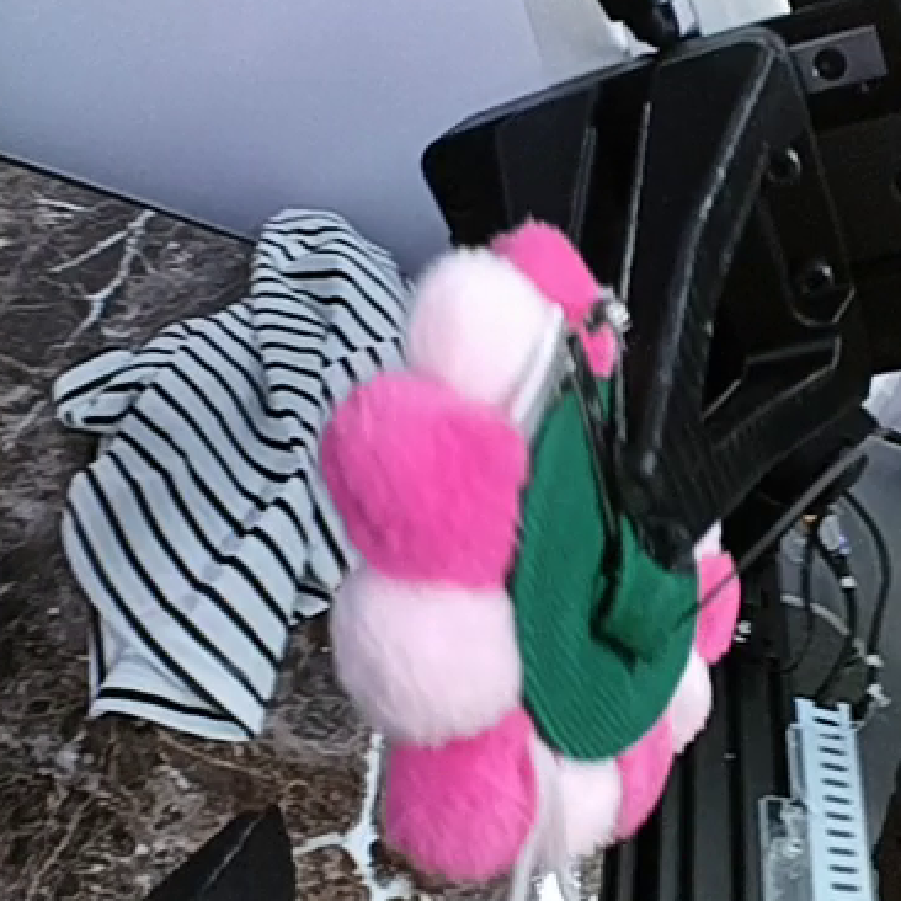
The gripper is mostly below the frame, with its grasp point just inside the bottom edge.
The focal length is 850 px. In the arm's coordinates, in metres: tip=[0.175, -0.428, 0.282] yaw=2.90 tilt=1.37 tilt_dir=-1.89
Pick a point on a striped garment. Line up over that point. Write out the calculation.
Striped garment: pixel (200, 530)
Going straight down, the gripper lands at: (576, 862)
Error right in the picture ≈ -0.112 m
Error up in the picture ≈ 0.244 m
Picture right, in the arm's axes = (cos(yaw), sin(yaw)) = (cos(2.90), sin(2.90)) = (-0.971, 0.239)
Picture up, in the arm's axes = (-sin(yaw), cos(yaw)) = (-0.239, -0.971)
Move = error right · picture right + error up · picture up = -0.112 · (-0.971, 0.239) + 0.244 · (-0.239, -0.971) = (0.050, -0.264) m
New position = tip + move = (0.175, -0.428) + (0.050, -0.264) = (0.225, -0.692) m
Length of the move = √(0.050² + (-0.264)²) = 0.269 m
Lined up to begin with (within 0.02 m)? 0.269 ≥ 0.02, so no
